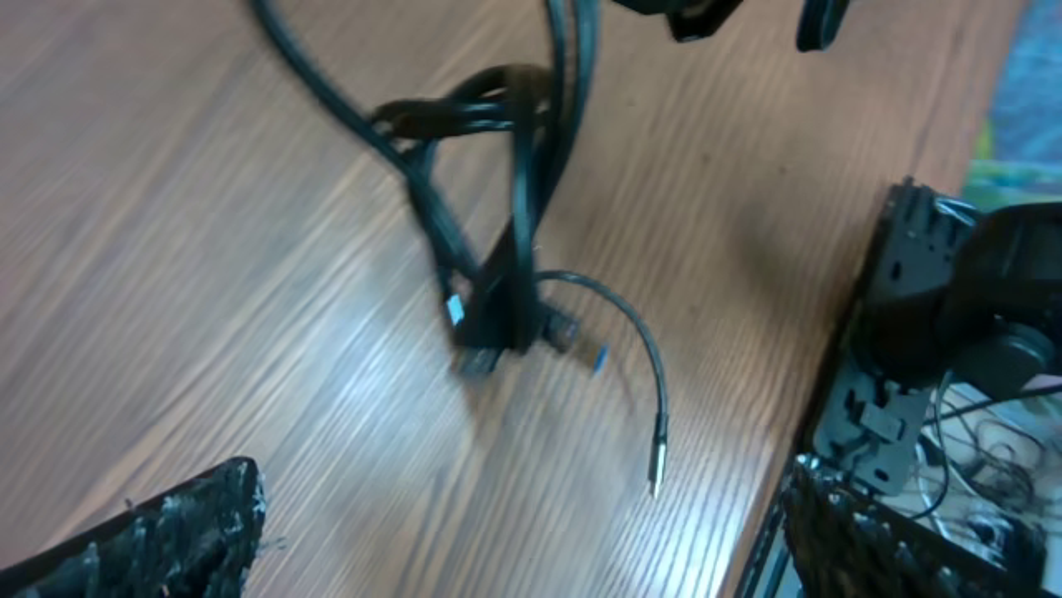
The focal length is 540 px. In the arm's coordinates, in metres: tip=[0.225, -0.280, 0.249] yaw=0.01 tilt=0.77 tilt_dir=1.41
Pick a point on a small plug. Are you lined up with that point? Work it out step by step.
Small plug: pixel (657, 450)
Where the gripper would land if it went straight down: (464, 472)
Offset right in the picture ≈ 0.128 m
Offset up in the picture ≈ 0.014 m
Picture right, in the arm's axes = (cos(yaw), sin(yaw)) = (cos(0.01), sin(0.01)) = (1.000, 0.010)
Picture up, in the arm's axes = (-sin(yaw), cos(yaw)) = (-0.010, 1.000)
Move = offset right × picture right + offset up × picture up = 0.128 × (1.000, 0.010) + 0.014 × (-0.010, 1.000) = (0.128, 0.015) m
Target = tip + move = (0.225, -0.280) + (0.128, 0.015) = (0.353, -0.265) m
Distance to move = √(0.128² + 0.015²) = 0.129 m
Lined up (within 0.02 m)? 0.129 ≥ 0.02, so no
